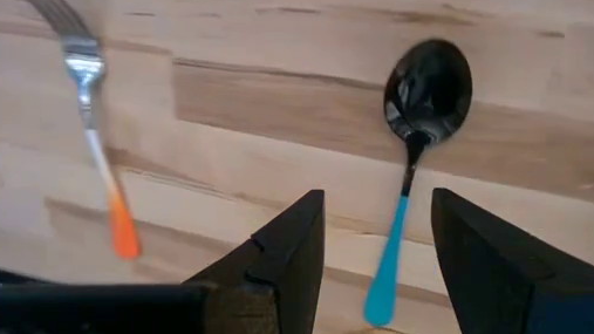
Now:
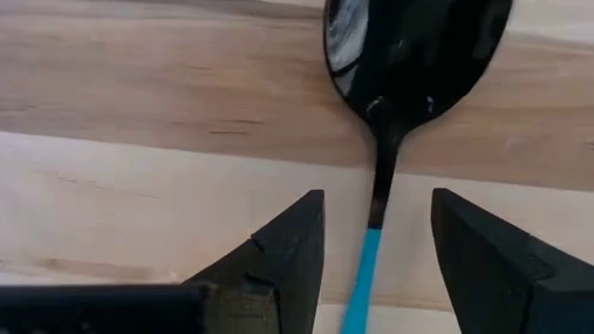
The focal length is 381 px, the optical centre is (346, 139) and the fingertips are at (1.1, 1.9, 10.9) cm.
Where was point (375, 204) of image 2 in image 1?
[405, 182]
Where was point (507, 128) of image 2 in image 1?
[482, 150]
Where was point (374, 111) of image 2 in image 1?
[406, 136]
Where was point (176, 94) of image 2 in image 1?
[313, 120]
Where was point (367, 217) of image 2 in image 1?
[401, 188]
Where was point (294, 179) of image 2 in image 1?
[365, 166]
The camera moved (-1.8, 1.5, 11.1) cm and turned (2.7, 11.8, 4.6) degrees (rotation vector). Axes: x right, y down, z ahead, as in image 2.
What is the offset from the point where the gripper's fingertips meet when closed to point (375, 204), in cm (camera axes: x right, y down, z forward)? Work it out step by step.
Match in image 1: (405, 182)
Lens distortion: small
Corrected for the turn = (405, 182) rotated by (-2.7, -11.8, -4.6) degrees = (330, 198)
Disparity in x = 330 - 375 = -45 px
Pixels from centre = 330 - 346 = -16 px
Depth = (focal length × move right - pixels from centre × move ahead) / disparity = (381 × (-1.8) - (-16) × 11.1) / (-45) = (-685.8 - (-177.6)) / (-45) = -508.2 / (-45) = 11.3 cm
Right of the camera = (x - centre x) × depth / focal length = (375 - 346) × 11.3 / 381 = 0.9 cm
Down from the camera = (y - centre y) × depth / focal length = (204 - 139) × 11.3 / 381 = 1.9 cm
From the fingertips = (right, down, depth) - fingertips = (0.9, 1.9, 11.3) - (1.1, 1.9, 10.9) = (-0.2, 0.0, 0.4) cm
Is that point where the fingertips would close? yes
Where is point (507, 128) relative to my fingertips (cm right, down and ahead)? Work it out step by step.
Match in image 1: (482, 150)
Lens distortion: small
Corrected for the turn = (482, 150) rotated by (-2.7, -11.8, -4.6) degrees = (400, 160)
Disparity in x = 400 - 507 = -107 px
Pixels from centre = 400 - 346 = 54 px
Depth = (focal length × move right - pixels from centre × move ahead) / disparity = (381 × (-1.8) - 54 × 11.1) / (-107) = (-685.8 - 599.4) / (-107) = -1285.2 / (-107) = 12.0 cm
Right of the camera = (x - centre x) × depth / focal length = (507 - 346) × 12.0 / 381 = 5.1 cm
Down from the camera = (y - centre y) × depth / focal length = (128 - 139) × 12.0 / 381 = -0.3 cm
From the fingertips = (right, down, depth) - fingertips = (5.1, -0.3, 12.0) - (1.1, 1.9, 10.9) = (4.0, -2.2, 1.1) cm
Is that point where the fingertips would close? no
